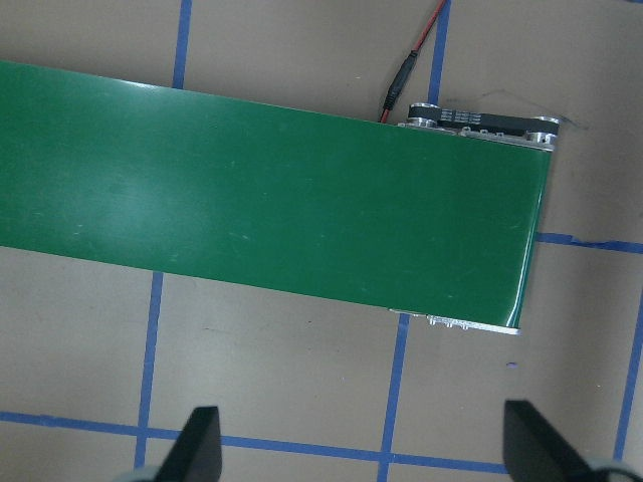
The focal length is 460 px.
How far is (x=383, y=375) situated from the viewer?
464mm

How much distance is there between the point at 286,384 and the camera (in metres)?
0.462

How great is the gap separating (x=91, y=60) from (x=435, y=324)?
0.417 meters

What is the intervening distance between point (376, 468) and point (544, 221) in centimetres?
29.9

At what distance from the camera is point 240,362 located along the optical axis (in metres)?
0.460

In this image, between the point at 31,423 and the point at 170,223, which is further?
the point at 31,423

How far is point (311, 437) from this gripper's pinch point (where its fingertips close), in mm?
339

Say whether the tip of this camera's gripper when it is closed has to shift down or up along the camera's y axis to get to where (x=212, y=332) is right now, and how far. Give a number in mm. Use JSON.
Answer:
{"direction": "down", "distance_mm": 34}

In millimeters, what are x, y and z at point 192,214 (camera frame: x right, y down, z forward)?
(-113, -20, 388)

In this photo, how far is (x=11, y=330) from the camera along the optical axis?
45.4 cm

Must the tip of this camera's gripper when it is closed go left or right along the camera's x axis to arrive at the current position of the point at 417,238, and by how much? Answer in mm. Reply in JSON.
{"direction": "right", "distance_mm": 65}

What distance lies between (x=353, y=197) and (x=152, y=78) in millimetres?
227

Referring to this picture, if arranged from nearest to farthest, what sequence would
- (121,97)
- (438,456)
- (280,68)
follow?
(121,97) → (280,68) → (438,456)

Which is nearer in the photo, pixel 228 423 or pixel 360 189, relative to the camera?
pixel 360 189

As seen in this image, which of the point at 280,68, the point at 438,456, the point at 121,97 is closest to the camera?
the point at 121,97

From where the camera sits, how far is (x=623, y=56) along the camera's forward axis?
0.446m

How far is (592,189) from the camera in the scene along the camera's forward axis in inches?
17.92

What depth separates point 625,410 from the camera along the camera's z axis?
47.1 centimetres

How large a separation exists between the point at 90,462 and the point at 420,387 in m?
0.340

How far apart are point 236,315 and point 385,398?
0.557 ft

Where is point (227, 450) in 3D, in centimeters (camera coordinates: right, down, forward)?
(-10.1, 21.4, 46.7)

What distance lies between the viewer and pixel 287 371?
0.461 meters

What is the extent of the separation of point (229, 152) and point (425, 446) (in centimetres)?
34.6

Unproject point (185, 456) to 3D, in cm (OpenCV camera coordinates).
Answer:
(-3.5, 5.4, 11.5)

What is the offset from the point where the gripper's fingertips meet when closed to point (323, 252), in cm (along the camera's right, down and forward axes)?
(-1.5, -4.8, 23.1)

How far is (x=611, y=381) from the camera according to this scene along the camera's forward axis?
1.538 feet

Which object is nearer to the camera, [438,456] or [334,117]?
[334,117]
